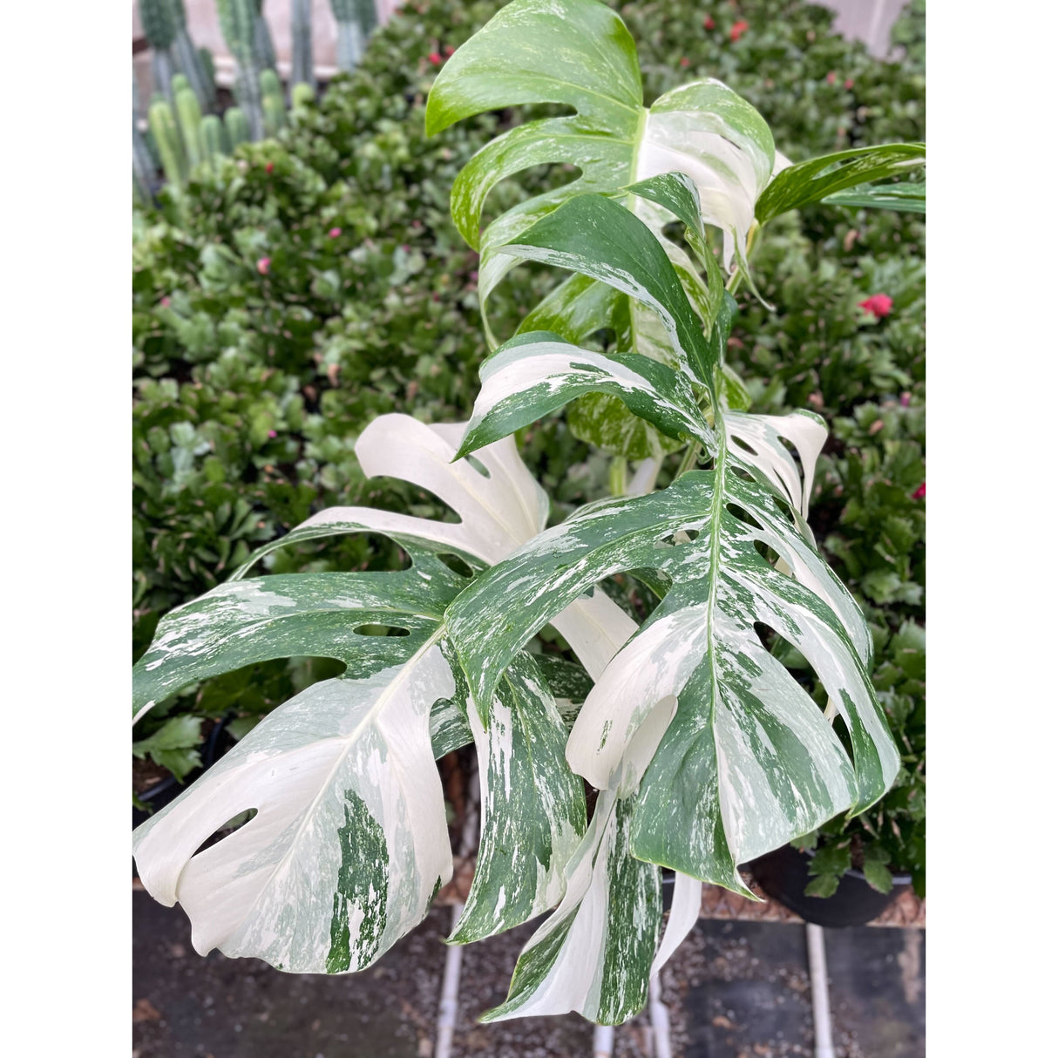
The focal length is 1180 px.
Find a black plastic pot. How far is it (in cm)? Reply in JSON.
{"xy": [822, 909], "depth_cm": 96.8}
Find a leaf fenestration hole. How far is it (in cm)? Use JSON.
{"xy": [227, 830], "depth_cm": 84.3}
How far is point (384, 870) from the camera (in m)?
0.612
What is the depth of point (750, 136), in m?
0.756
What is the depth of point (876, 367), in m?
1.235
